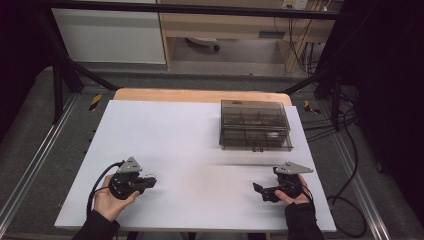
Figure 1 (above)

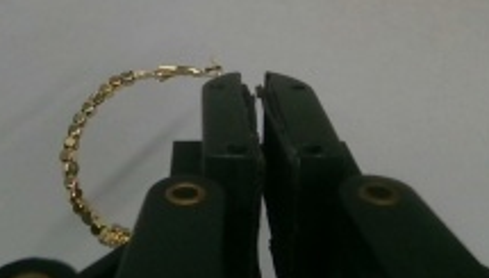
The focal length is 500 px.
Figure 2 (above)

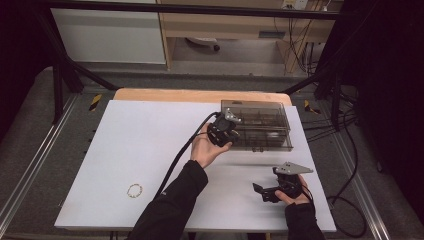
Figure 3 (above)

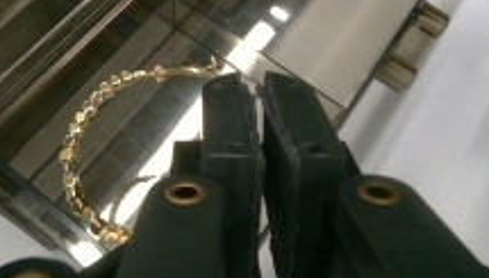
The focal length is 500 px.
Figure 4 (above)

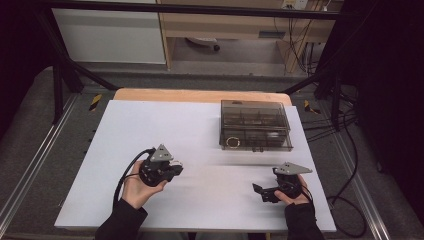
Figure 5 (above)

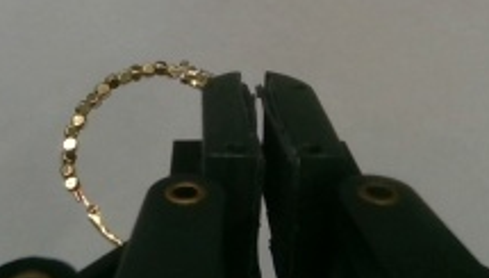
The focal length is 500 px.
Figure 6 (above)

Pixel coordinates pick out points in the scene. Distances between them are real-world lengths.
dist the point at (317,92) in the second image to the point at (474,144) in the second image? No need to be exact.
0.06 m
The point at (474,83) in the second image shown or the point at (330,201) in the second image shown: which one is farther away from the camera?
the point at (474,83) in the second image shown
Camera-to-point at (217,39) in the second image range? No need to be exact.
0.17 m
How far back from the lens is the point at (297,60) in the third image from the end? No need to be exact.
0.26 m
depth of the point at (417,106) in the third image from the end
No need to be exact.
0.25 m
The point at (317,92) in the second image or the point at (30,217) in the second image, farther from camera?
the point at (317,92) in the second image
